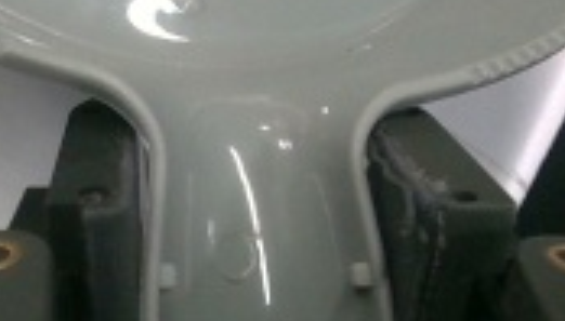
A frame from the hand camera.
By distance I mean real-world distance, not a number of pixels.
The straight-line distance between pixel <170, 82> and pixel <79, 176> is 0.030 metres.
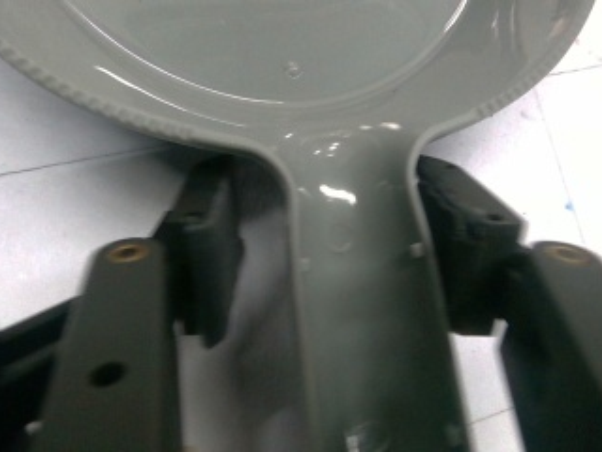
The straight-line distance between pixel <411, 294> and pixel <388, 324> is 0.008 metres.
